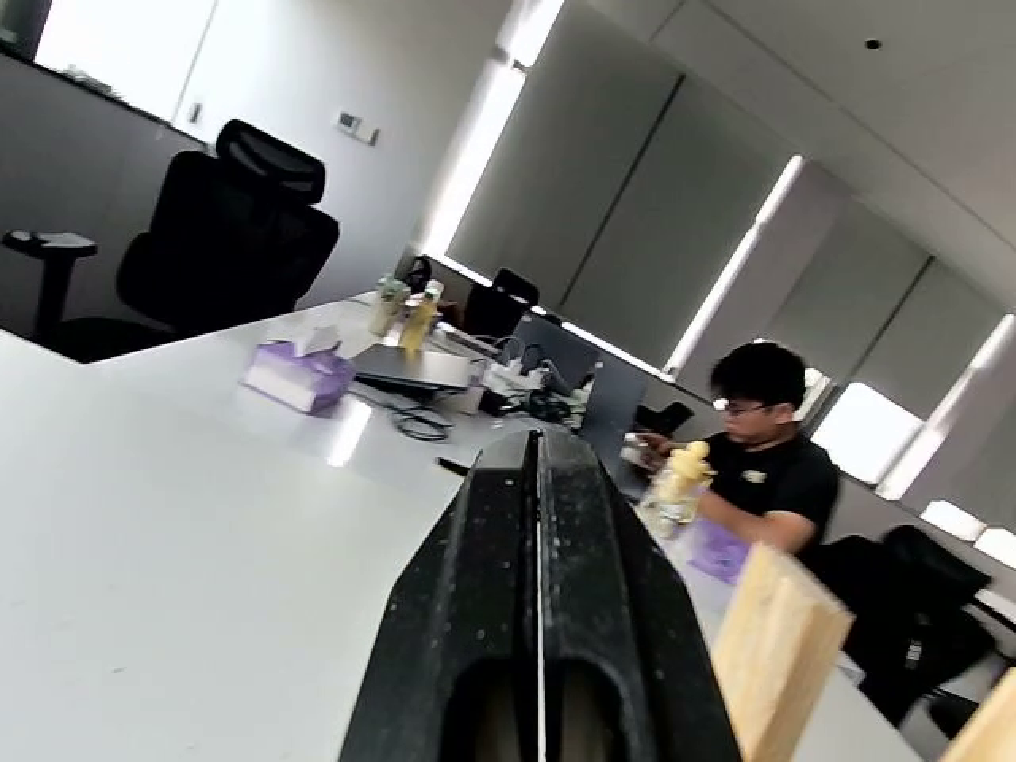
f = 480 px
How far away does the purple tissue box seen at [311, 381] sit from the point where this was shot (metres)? Approximately 0.633 metres.
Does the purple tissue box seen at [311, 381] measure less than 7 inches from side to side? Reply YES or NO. YES
